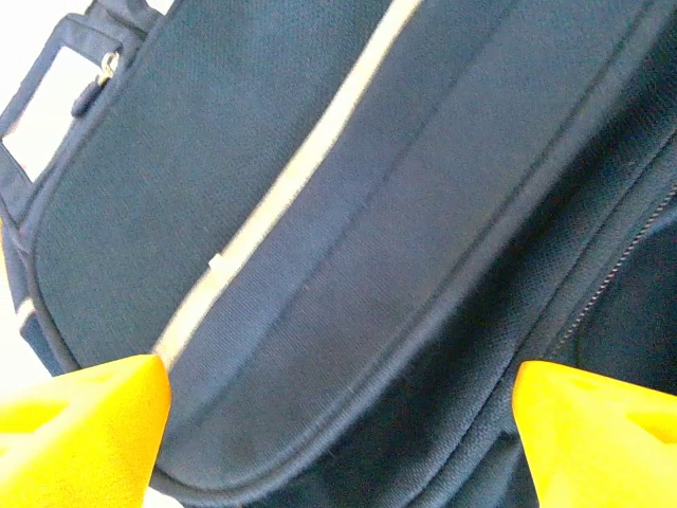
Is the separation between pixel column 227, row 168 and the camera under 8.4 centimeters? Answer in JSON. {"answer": false}
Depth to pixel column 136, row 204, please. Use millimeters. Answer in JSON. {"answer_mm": 164}
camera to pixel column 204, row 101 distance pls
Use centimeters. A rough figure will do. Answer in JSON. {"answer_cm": 16}
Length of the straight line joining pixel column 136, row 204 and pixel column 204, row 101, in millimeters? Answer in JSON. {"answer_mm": 49}
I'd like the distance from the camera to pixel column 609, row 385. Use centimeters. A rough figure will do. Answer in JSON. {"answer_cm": 8}
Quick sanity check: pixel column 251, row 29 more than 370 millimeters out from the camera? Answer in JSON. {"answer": false}
